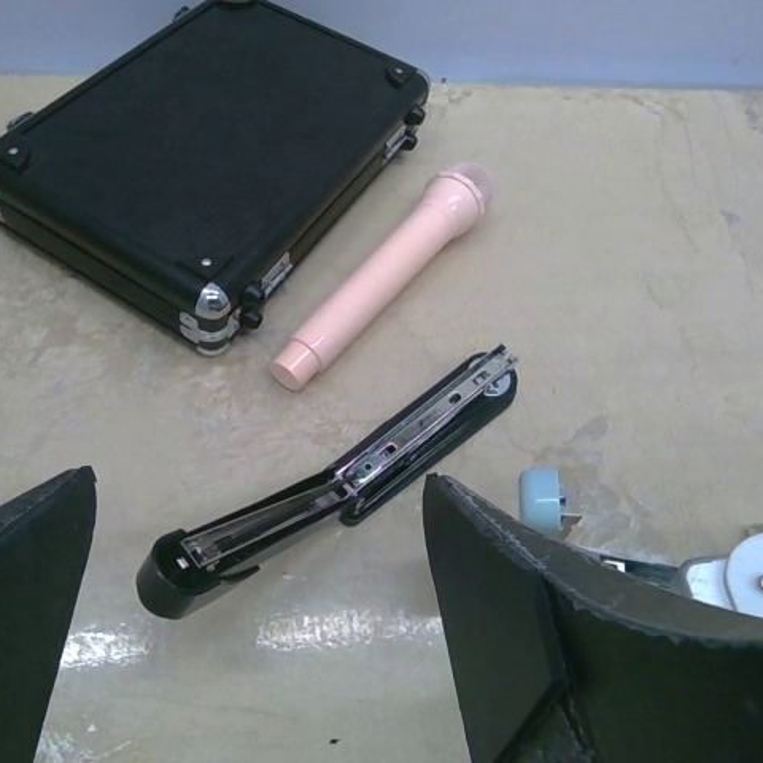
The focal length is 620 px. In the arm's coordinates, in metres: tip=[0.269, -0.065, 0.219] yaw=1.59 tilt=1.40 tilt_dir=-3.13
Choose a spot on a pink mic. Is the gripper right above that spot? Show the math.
Pink mic: at (458, 194)
Spot straight below the gripper: (248, 643)
Offset right in the image ≈ 0.141 m
Offset up in the image ≈ 0.298 m
Image right, in the arm's axes = (cos(yaw), sin(yaw)) = (cos(1.59), sin(1.59)) = (-0.019, 1.000)
Image up, in the arm's axes = (-sin(yaw), cos(yaw)) = (-1.000, -0.019)
Move = offset right × image right + offset up × image up = 0.141 × (-0.019, 1.000) + 0.298 × (-1.000, -0.019) = (-0.301, 0.135) m
Goal = tip + move = (0.269, -0.065) + (-0.301, 0.135) = (-0.032, 0.070) m
Length of the move = √((-0.301)² + 0.135²) = 0.330 m
Lined up (within 0.02 m)? 0.330 ≥ 0.02, so no
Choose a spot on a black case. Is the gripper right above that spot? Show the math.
Black case: at (185, 175)
Spot straight below the gripper: (248, 643)
Offset right in the image ≈ -0.053 m
Offset up in the image ≈ 0.276 m
Image right, in the arm's axes = (cos(yaw), sin(yaw)) = (cos(1.59), sin(1.59)) = (-0.019, 1.000)
Image up, in the arm's axes = (-sin(yaw), cos(yaw)) = (-1.000, -0.019)
Move = offset right × image right + offset up × image up = -0.053 × (-0.019, 1.000) + 0.276 × (-1.000, -0.019) = (-0.275, -0.058) m
Goal = tip + move = (0.269, -0.065) + (-0.275, -0.058) = (-0.006, -0.123) m
Length of the move = √((-0.275)² + (-0.058)²) = 0.281 m
Lined up (within 0.02 m)? 0.281 ≥ 0.02, so no
